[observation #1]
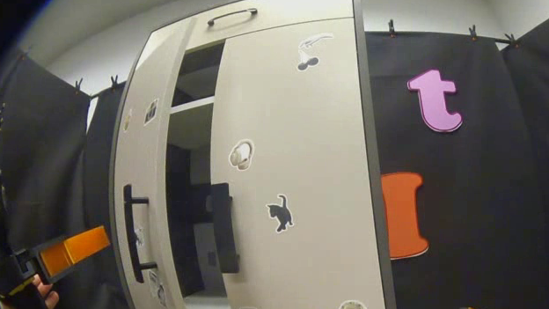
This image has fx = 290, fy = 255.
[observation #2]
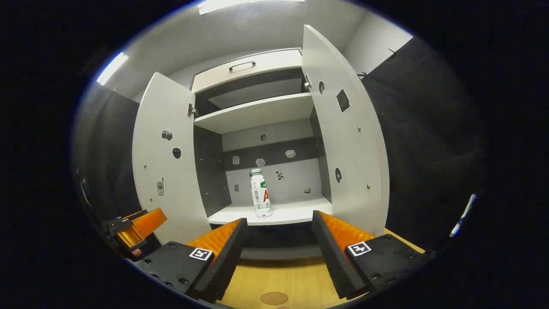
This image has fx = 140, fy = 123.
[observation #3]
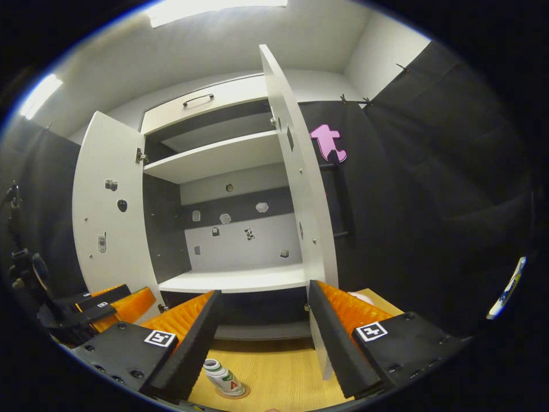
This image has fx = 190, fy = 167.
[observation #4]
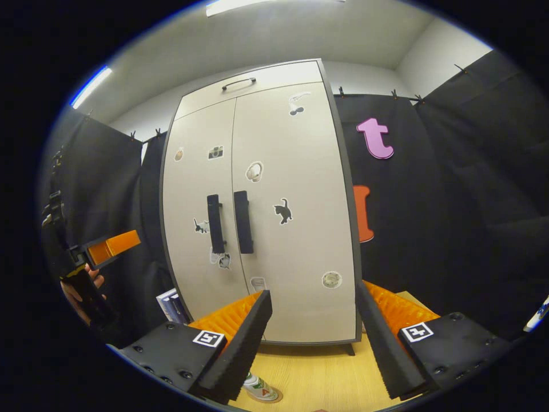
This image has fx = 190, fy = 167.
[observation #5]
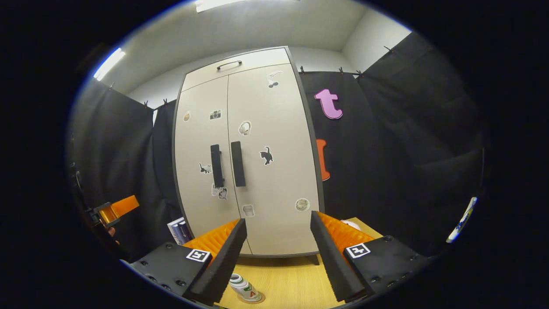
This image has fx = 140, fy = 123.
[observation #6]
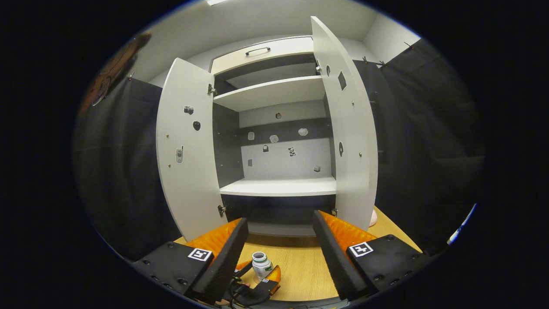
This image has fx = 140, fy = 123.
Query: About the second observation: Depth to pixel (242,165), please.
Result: 32 in
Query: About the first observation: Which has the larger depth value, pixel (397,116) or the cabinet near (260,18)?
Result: pixel (397,116)
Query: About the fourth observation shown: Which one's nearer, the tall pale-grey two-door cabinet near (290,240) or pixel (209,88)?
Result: the tall pale-grey two-door cabinet near (290,240)
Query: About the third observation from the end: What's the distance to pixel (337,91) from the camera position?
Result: 37 in
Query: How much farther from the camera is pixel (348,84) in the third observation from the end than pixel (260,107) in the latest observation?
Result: 11 in
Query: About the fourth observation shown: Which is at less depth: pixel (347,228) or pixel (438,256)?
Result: pixel (347,228)
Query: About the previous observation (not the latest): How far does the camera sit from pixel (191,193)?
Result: 16 in
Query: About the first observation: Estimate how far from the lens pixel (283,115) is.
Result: 17 in
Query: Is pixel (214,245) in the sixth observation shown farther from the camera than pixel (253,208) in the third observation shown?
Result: no
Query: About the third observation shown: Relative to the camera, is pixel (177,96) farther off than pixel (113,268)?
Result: yes
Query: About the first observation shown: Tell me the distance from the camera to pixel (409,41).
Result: 39 in
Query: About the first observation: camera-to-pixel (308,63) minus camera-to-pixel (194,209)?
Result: -17 in
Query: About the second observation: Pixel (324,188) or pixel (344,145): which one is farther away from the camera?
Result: pixel (324,188)
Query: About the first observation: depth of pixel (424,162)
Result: 34 in
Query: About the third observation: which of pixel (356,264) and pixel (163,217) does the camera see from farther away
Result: pixel (356,264)
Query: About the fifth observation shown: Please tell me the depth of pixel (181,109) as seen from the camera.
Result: 18 in
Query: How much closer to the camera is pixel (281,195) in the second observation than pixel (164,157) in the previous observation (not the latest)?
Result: 6 in
